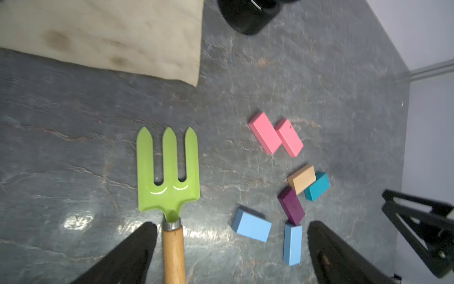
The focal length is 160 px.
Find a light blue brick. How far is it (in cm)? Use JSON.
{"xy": [249, 225], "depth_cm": 23.5}
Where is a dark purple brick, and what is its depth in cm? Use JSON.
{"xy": [287, 197], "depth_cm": 27.5}
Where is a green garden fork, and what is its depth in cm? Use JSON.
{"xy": [166, 196], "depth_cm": 18.9}
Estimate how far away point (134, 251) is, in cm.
7.7
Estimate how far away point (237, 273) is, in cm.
24.1
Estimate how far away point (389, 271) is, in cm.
49.5
